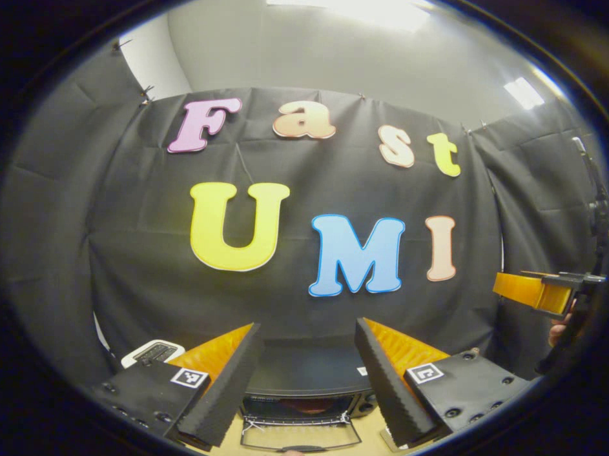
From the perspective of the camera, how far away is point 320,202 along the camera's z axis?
718 millimetres

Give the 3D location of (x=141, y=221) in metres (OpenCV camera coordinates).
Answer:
(-0.617, -0.032, 0.601)

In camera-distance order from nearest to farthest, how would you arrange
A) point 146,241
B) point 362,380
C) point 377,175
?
point 362,380, point 146,241, point 377,175

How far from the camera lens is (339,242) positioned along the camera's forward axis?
0.702 m

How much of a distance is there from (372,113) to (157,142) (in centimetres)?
99.6

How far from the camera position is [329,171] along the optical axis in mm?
737

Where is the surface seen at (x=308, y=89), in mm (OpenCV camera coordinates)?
(21, -762, 790)

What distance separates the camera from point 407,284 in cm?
71.6

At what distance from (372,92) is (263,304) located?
1.653 meters

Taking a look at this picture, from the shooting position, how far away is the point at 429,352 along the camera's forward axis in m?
0.079

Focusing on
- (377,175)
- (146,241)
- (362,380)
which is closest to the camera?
(362,380)

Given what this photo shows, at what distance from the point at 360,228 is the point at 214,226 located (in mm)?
509

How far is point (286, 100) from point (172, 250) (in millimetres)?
846

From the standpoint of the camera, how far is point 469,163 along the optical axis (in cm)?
87.0

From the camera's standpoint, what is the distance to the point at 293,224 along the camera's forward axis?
693mm

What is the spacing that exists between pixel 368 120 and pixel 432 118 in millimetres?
480

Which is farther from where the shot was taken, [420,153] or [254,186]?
[420,153]

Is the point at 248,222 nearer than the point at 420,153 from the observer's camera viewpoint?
Yes

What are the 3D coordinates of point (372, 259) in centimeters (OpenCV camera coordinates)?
(24.8, 12.9, 71.0)

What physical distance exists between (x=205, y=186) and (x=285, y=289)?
0.495 m

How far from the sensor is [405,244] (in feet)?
2.425

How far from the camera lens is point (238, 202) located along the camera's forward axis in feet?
2.232

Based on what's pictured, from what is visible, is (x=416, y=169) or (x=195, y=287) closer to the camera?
(x=195, y=287)
